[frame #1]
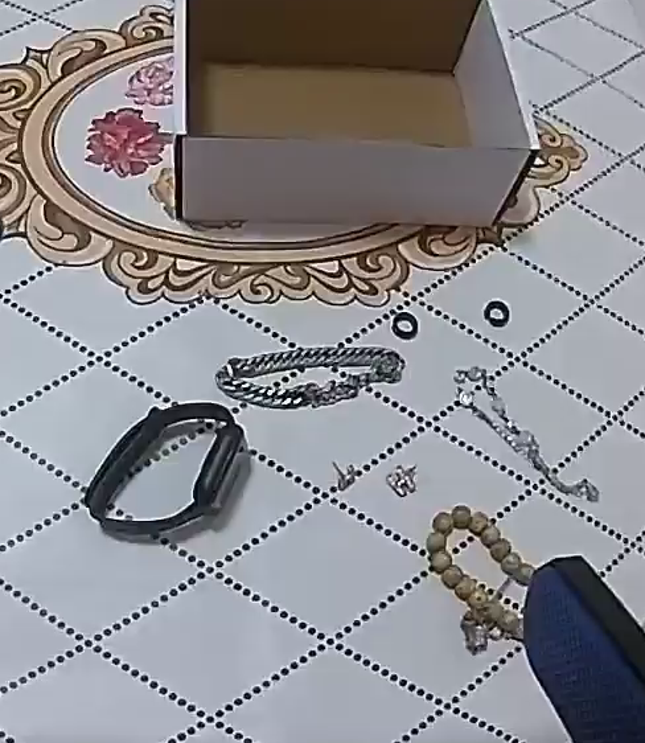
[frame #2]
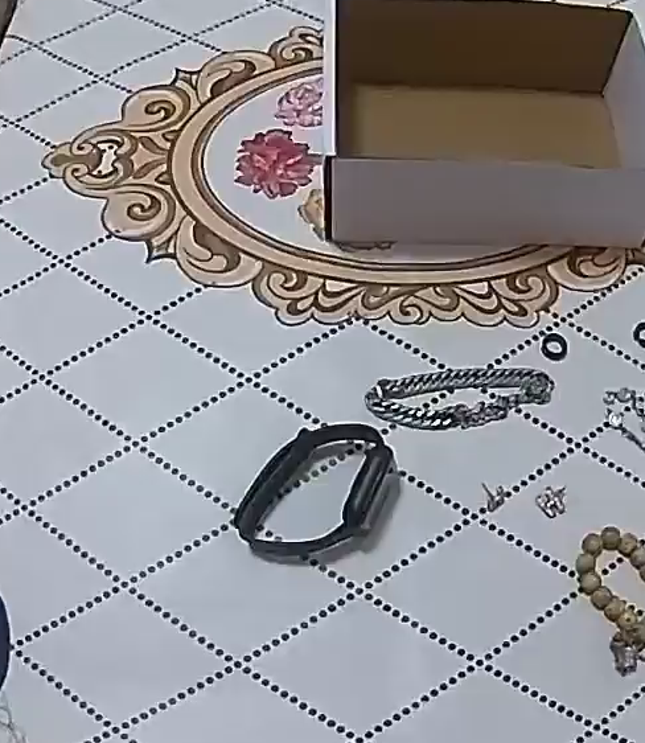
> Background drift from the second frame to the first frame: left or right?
left
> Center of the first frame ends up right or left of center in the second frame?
right
